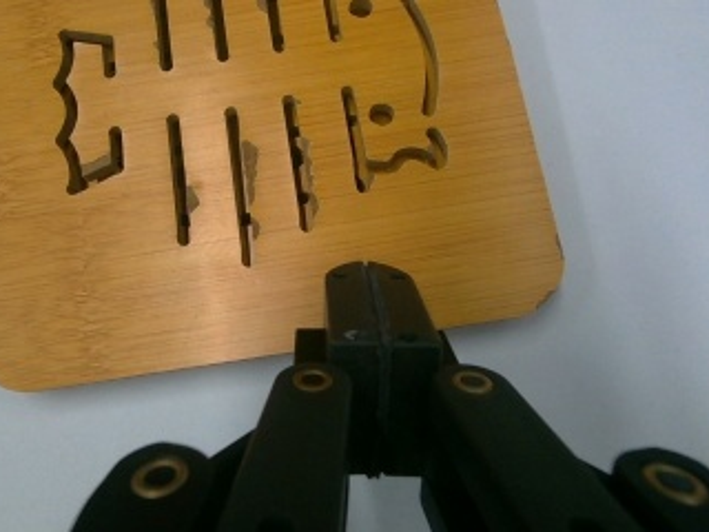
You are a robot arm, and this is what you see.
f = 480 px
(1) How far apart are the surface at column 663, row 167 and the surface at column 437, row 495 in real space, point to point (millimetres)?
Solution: 114
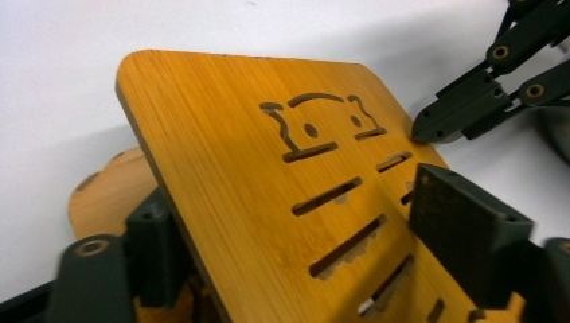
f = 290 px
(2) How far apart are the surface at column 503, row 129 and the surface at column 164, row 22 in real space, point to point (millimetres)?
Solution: 211
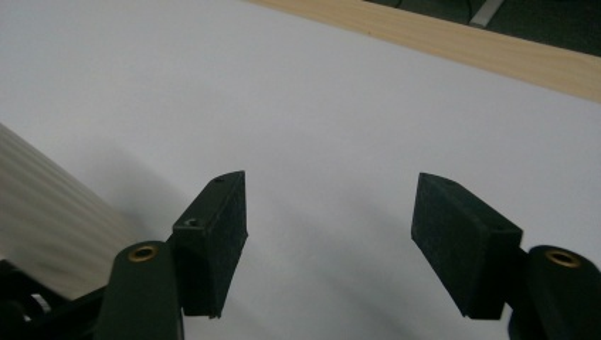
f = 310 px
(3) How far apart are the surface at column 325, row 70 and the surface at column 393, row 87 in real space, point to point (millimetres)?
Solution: 56
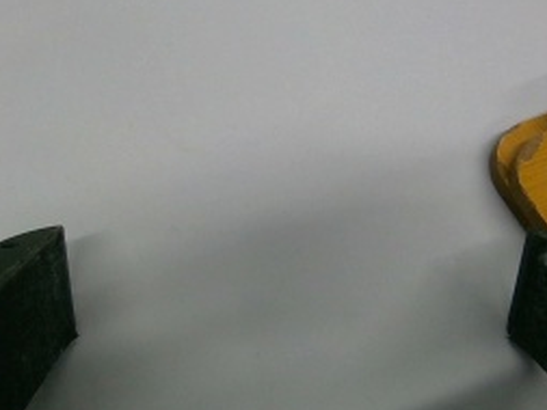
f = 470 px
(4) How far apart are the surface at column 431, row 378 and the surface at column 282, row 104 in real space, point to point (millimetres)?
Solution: 74
